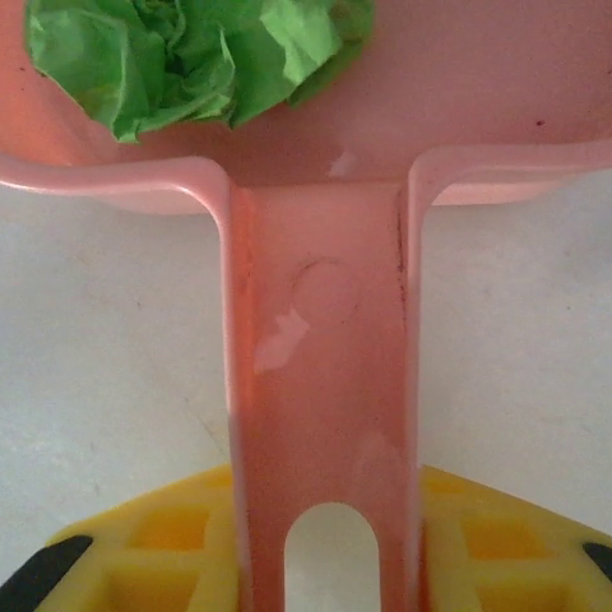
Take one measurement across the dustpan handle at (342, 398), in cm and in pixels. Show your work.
Physical span ≈ 2.5 cm
Edges: (230, 398), (416, 398)
Apparent span = 416 - 230 = 186 px
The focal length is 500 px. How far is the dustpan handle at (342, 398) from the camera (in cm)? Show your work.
Depth = focal length × physical span / apparent span = 500 × 2.5 / 186 = 6.7 cm
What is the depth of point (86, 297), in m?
0.103
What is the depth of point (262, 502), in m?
0.068
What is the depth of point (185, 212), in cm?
9.8
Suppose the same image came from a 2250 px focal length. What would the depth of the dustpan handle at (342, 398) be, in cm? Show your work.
Depth = focal length × physical span / apparent span = 2250 × 2.5 / 186 = 30.2 cm
